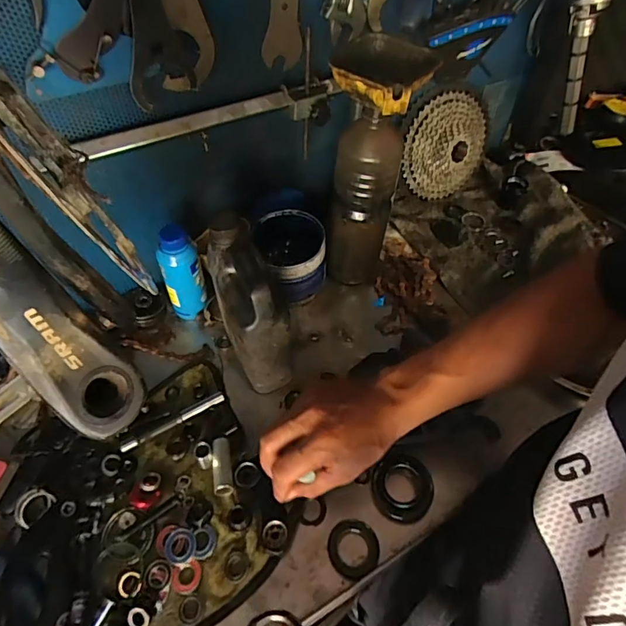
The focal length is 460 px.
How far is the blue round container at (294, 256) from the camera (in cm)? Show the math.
Edges: (290, 209), (290, 302)
Real size: about 13.1 cm
Size in the image = 302 - 209 = 93 px
Depth = focal length * real size / size in the image = 460 * 13.1 / 93 = 64.8 cm
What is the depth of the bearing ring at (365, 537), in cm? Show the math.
Edges: (353, 519), (353, 582)
Real size: about 6.0 cm
Size in the image = 582 - 519 = 63 px
Depth = focal length * real size / size in the image = 460 * 6.0 / 63 = 43.8 cm
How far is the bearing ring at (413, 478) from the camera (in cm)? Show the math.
Edges: (401, 451), (401, 524)
Real size: about 7.5 cm
Size in the image = 524 - 451 = 73 px
Depth = focal length * real size / size in the image = 460 * 7.5 / 73 = 47.3 cm
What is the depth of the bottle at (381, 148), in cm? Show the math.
Edges: (401, 38), (330, 278)
Real size: about 30.9 cm
Size in the image = sqrt((401 - 330)^2 + (278 - 38)^2) = 250 px
Depth = focal length * real size / size in the image = 460 * 30.9 / 250 = 56.9 cm
